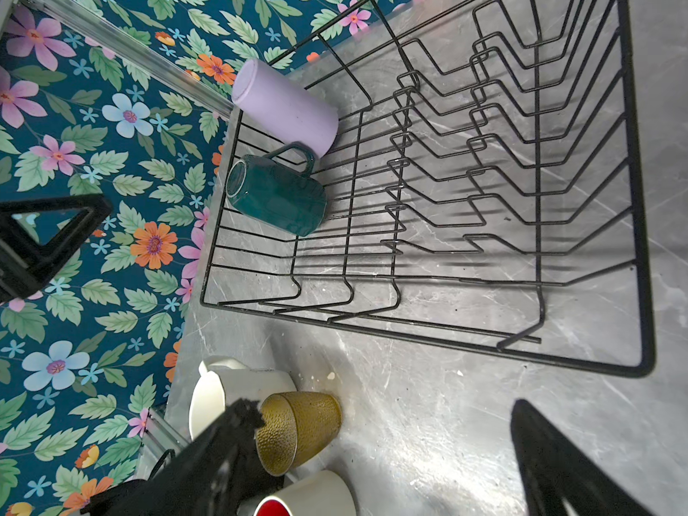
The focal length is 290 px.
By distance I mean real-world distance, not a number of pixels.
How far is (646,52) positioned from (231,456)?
0.386 meters

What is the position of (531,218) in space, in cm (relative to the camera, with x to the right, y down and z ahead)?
(18.0, -3.6, 25.7)

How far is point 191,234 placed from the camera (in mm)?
806

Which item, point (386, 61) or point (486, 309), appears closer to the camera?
point (486, 309)

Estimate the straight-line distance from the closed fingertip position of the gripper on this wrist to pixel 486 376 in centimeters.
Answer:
21.7

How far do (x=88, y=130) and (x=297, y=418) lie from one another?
72.2cm

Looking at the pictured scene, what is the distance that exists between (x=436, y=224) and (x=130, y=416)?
31.53 inches

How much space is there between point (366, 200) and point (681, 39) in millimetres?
331

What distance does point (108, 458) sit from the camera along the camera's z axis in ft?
2.302

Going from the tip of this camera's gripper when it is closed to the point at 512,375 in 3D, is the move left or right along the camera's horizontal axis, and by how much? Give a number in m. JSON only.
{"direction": "right", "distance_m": 0.142}

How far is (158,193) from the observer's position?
75.3cm

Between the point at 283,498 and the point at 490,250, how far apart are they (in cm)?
31.1

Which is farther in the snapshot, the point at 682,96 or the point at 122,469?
the point at 122,469

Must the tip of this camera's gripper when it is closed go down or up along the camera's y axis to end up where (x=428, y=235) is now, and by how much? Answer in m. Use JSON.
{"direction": "up", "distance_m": 0.072}

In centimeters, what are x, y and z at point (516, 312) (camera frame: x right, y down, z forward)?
(16.2, 4.8, 25.4)

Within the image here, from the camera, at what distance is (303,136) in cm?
41.4

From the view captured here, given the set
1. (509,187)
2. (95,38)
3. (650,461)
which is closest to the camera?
(650,461)

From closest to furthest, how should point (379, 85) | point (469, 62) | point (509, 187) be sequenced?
point (509, 187)
point (469, 62)
point (379, 85)

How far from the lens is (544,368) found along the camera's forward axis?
0.232 meters

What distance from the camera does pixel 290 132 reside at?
408 millimetres

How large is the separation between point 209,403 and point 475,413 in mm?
321

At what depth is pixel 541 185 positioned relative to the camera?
0.256m

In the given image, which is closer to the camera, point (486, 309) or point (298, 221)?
point (486, 309)

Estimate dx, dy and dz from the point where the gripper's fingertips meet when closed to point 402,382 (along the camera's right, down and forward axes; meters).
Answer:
(0.057, 0.082, 0.225)

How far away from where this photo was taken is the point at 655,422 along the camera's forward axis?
0.181 m

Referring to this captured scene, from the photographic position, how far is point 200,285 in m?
0.708

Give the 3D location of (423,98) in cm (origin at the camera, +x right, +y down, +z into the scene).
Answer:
(10.3, -19.2, 35.6)
